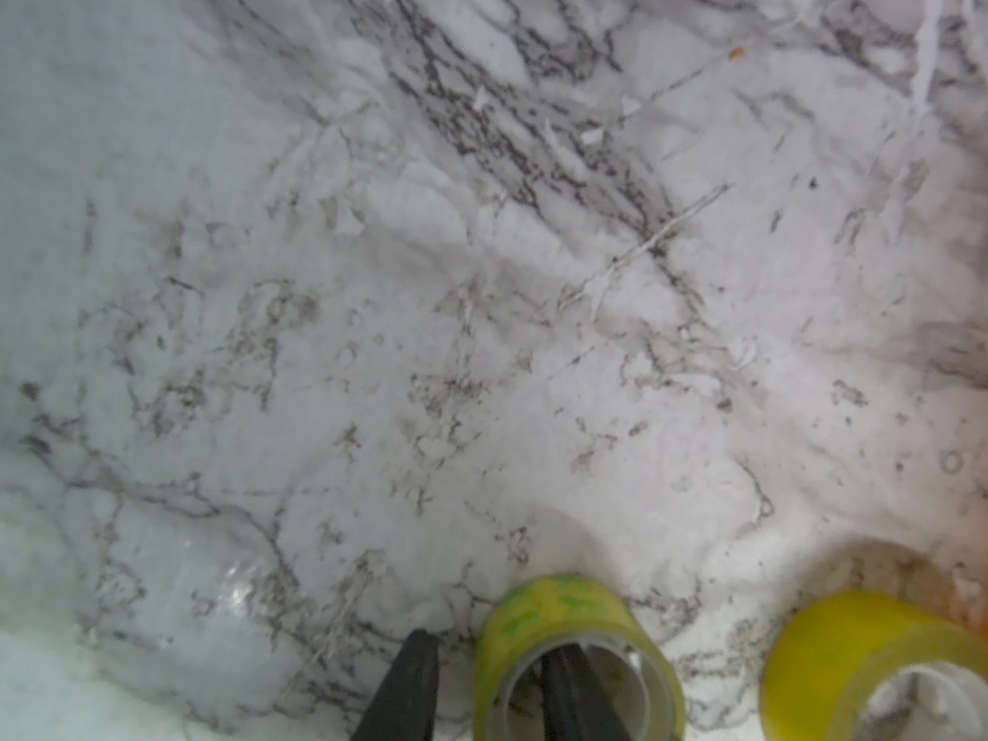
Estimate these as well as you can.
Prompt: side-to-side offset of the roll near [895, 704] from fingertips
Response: Right 3.5 in

